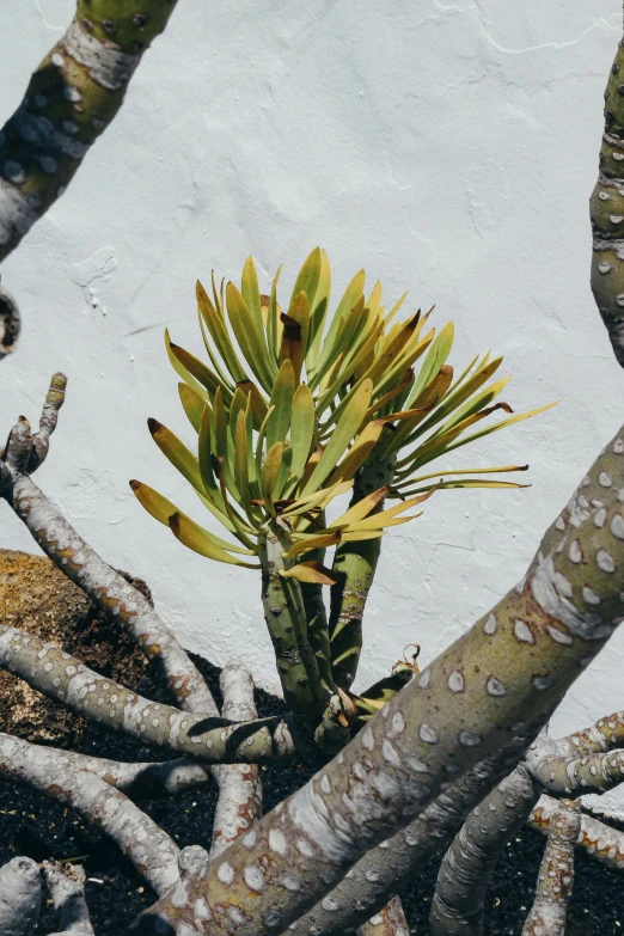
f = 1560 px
Quick question, how long is the yellow-green leaf at (x=342, y=435)? Tell me briefly. close to 0.3 ft
i need the depth for the green stem at (x=355, y=576)
Tell me briefly. Somewhere near 4.8 ft.
0.05 ft of clearance, enough for the green stem at (x=355, y=576)? no
Quick one: is the yellow-green leaf at (x=342, y=435) under 0.02 ft wide? no
